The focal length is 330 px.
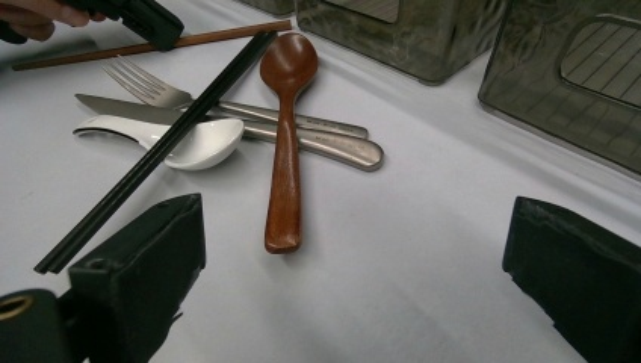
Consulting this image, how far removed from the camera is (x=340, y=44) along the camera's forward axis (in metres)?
0.26

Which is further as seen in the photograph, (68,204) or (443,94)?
(443,94)

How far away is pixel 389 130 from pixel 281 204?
0.274 feet

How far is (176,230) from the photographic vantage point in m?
0.07

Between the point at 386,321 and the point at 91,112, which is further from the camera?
the point at 91,112

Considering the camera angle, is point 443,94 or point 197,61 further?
point 197,61

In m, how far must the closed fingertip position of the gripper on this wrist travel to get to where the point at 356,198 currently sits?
0.05

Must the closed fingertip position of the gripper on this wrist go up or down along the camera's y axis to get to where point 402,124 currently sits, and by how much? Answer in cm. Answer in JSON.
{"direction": "up", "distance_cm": 4.1}

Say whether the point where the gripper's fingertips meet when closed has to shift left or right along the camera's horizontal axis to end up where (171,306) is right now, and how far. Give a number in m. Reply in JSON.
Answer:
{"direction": "left", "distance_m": 0.042}

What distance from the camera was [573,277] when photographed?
0.07 m

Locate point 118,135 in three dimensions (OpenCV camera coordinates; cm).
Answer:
(-13.6, -3.1, 22.0)

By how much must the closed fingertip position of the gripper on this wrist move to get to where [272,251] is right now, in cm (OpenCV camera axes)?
(-2.9, 2.3, 2.6)

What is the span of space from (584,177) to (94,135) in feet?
0.96

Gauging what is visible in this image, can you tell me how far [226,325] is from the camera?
131mm

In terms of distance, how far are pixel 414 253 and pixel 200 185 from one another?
4.65 inches

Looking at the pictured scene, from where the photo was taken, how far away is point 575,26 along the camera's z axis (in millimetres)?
142

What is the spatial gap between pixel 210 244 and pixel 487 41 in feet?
0.74

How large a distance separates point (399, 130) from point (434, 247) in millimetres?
78

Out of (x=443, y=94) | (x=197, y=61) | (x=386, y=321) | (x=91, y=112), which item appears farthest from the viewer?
(x=197, y=61)

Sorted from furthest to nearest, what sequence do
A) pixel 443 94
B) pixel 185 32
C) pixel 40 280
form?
pixel 185 32 → pixel 443 94 → pixel 40 280

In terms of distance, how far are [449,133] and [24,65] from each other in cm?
37.1

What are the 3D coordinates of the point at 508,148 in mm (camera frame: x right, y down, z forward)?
(101, -18, 176)

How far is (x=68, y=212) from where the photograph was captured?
7.05 inches

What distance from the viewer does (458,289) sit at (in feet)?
0.43

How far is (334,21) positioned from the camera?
9.95 inches

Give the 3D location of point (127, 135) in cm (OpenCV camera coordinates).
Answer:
(-11.9, -2.8, 20.2)

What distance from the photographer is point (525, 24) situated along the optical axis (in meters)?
0.16
